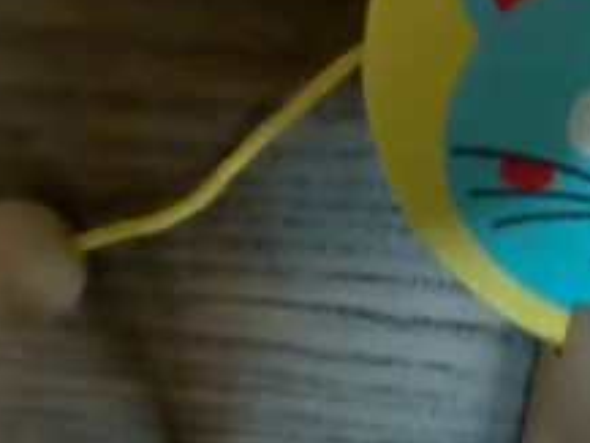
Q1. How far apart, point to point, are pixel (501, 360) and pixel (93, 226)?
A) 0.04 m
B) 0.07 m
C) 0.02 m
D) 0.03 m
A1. A) 0.04 m

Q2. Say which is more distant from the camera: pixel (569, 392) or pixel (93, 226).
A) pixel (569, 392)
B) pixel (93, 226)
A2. B) pixel (93, 226)

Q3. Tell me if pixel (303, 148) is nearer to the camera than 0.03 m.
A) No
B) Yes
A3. A) No

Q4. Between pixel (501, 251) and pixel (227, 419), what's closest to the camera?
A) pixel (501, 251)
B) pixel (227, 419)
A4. A) pixel (501, 251)

